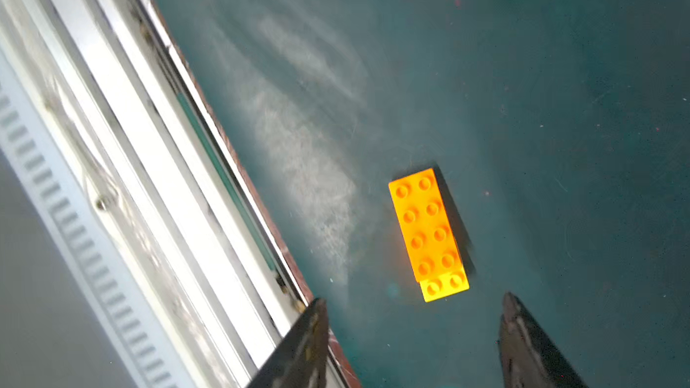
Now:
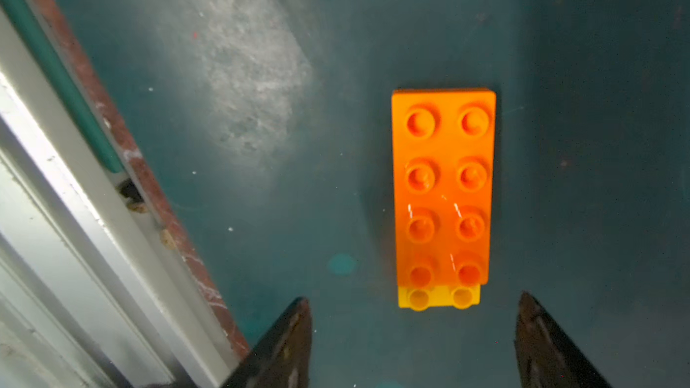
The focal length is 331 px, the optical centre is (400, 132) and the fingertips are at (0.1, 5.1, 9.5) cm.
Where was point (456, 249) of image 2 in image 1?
[437, 249]
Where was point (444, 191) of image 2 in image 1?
[422, 220]
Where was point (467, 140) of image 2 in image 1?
[424, 193]
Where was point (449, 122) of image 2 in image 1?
[414, 187]
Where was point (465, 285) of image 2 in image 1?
[451, 271]
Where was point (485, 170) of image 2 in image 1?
[438, 205]
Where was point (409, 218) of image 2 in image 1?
[410, 238]
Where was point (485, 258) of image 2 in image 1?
[454, 251]
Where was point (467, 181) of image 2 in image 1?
[431, 212]
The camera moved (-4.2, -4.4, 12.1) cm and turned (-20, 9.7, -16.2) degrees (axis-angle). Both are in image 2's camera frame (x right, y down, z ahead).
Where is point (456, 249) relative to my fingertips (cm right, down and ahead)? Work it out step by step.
In image 1: (437, 249)
Lens distortion: small
With the camera's turn undone = (437, 249) rotated by (20, -9.7, 16.2) degrees = (364, 128)
Parallax in y = 128 - 249 = -121 px
Pixels from centre = 128 - 132 = -4 px
Depth = (focal length × move down - pixels from centre × move ahead) / parallax = (331 × (-4.4) - (-4) × 12.1) / (-121) = (-1456.4 - (-48.4)) / (-121) = -1408 / (-121) = 11.6 cm
Right of the camera ≈ 2.0 cm
Down from the camera ≈ 3.9 cm
From the fingertips = (right, down, depth) - fingertips = (2.0, 3.9, 11.6) - (0.1, 5.1, 9.5) = (1.9, -1.2, 2.1) cm
If I closed now, would that point be between the fingertips? no
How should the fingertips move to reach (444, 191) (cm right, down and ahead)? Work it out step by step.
In image 1: (422, 220)
Lens distortion: small, but non-square pixels can throw off triangulation
Estimated depth ≈ 11.0 cm
Right of the camera ≈ 1.5 cm
Down from the camera ≈ 1.8 cm
From the fingertips = (right, down, depth) - fingertips = (1.5, 1.8, 11.0) - (0.1, 5.1, 9.5) = (1.4, -3.3, 1.5) cm
If I closed now, would that point be between the fingertips? no
